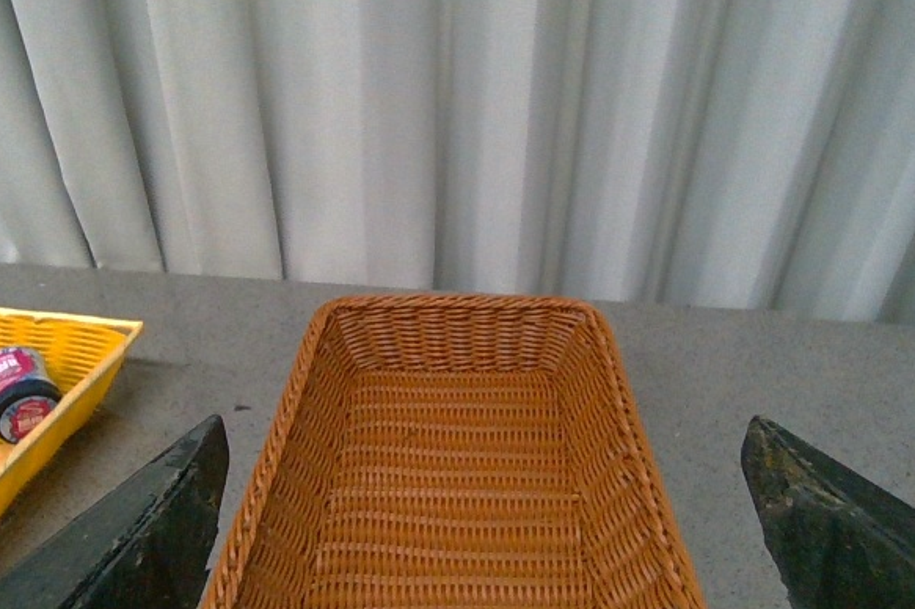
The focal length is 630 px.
In this image, the depth of the basket at (x=457, y=499) is roughly 0.427 meters.
The up/down move of the end effector in its own frame that lines it up with the basket at (x=457, y=499) is 0.267 meters down.
